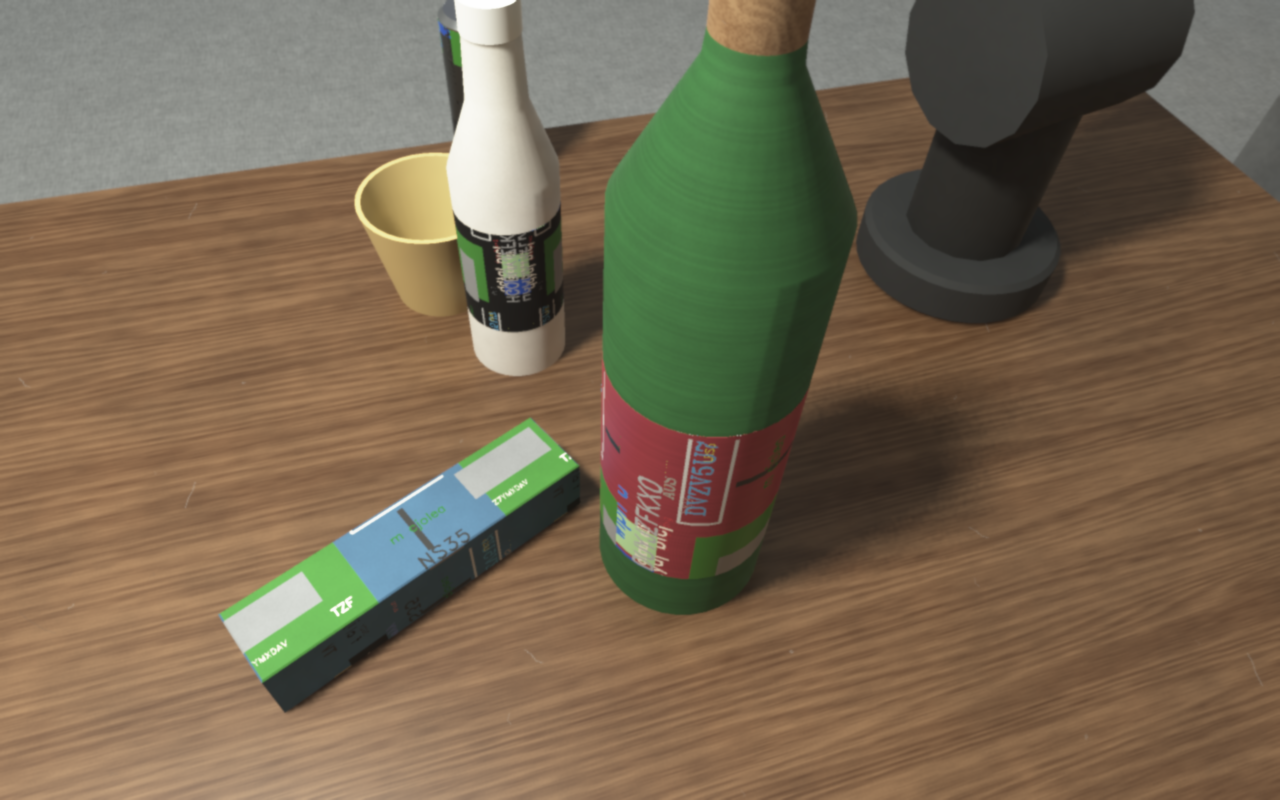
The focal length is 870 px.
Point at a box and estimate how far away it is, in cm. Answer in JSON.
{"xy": [401, 563], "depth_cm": 42.2}
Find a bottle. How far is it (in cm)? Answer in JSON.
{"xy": [716, 307], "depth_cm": 28.1}
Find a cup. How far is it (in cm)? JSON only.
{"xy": [415, 214], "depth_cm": 59.3}
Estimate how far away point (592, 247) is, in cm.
63.4
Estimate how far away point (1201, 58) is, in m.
2.298
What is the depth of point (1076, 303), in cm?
61.9
